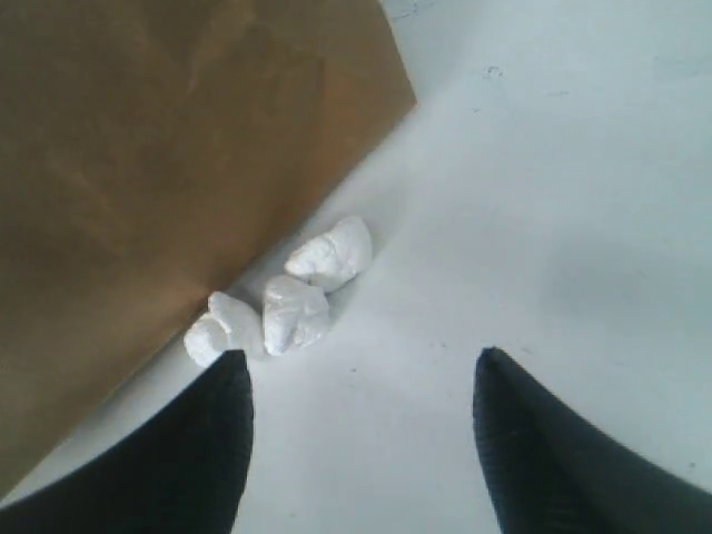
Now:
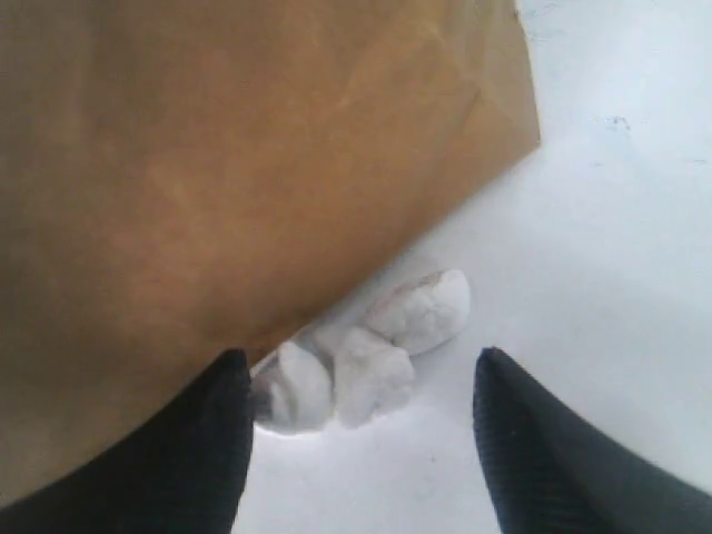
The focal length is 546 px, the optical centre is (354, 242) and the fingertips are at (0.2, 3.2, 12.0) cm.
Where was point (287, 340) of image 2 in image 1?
[216, 291]
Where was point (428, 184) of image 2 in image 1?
[308, 147]
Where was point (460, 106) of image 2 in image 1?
[309, 75]
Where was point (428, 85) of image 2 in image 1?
[266, 61]
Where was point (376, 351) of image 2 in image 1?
[296, 292]
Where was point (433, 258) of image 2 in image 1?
[340, 211]
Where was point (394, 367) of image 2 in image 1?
[312, 304]
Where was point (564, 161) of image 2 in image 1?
[445, 112]
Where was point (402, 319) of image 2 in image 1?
[315, 264]
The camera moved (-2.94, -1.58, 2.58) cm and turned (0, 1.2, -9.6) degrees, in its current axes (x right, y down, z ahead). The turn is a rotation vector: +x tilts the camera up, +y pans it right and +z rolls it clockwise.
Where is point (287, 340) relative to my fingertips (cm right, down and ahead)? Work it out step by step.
Match in image 1: (216, 291)
Lens distortion: small
With the camera's turn undone = (216, 291) rotated by (0, -1.2, 9.6) degrees = (198, 266)
Disparity in x = 198 − 287 = -89 px
Pixels from centre = 198 − 354 = -156 px
Depth = (focal length × move right − pixels from centre × move ahead) / disparity = (546 × (-2.94) − (-156) × 2.58) / (-89) = (-1605.24 − (-402.48)) / (-89) = -1202.76 / (-89) = 13.5 cm
Right of the camera = (x − centre x) × depth / focal length = (287 − 354) × 13.5 / 546 = -1.7 cm
Down from the camera = (y − centre y) × depth / focal length = (340 − 242) × 13.5 / 546 = 2.4 cm
From the fingertips = (right, down, depth) − fingertips = (-1.7, 2.4, 13.5) − (0.2, 3.2, 12.0) = (-1.9, -0.8, 1.5) cm
Between the fingers? no
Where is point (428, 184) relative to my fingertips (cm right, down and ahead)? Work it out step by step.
Match in image 1: (308, 147)
Lens distortion: small
With the camera's turn undone = (308, 147) rotated by (0, -1.2, 9.6) degrees = (313, 140)
Disparity in x = 313 − 428 = -115 px
Pixels from centre = 313 − 354 = -41 px
Depth = (focal length × move right − pixels from centre × move ahead) / disparity = (546 × (-2.94) − (-41) × 2.58) / (-115) = (-1605.24 − (-105.78)) / (-115) = -1499.46 / (-115) = 13.0 cm
Right of the camera = (x − centre x) × depth / focal length = (428 − 354) × 13.0 / 546 = 1.8 cm
Down from the camera = (y − centre y) × depth / focal length = (184 − 242) × 13.0 / 546 = -1.4 cm
From the fingertips = (right, down, depth) − fingertips = (1.8, -1.4, 13.0) − (0.2, 3.2, 12.0) = (1.6, -4.6, 1.0) cm
Between the fingers? no
